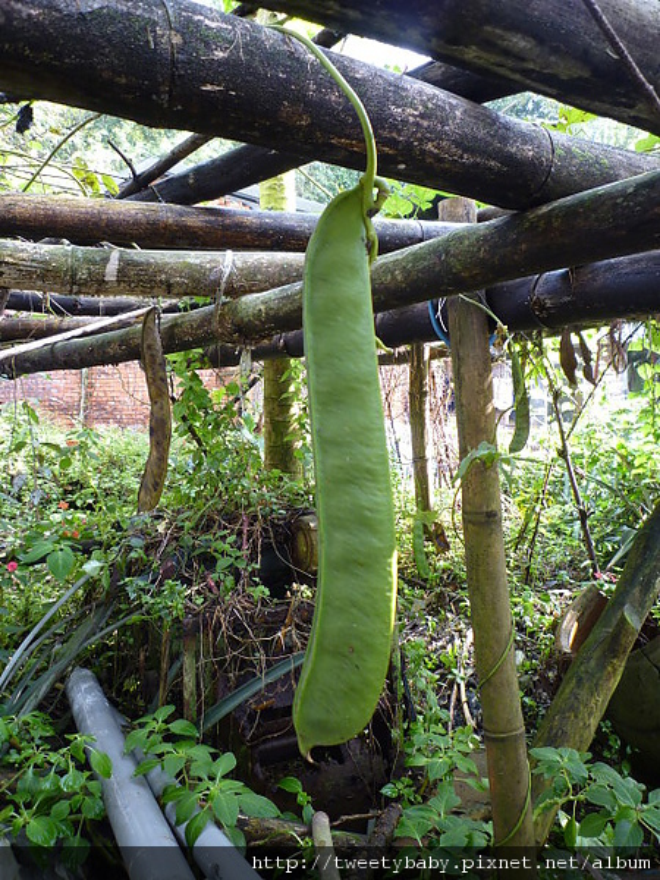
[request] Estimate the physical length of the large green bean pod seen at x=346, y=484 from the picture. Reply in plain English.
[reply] around 0.332 m
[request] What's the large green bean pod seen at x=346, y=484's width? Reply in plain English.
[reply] My estimate is 0.043 m.
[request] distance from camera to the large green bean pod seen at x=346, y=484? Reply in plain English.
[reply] About 0.576 m from the camera.
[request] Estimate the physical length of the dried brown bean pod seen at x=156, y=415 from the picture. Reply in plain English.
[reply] It's 0.252 m long.
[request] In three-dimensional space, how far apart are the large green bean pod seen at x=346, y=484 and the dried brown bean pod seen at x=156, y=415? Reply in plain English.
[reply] Best guess: 0.661 m.
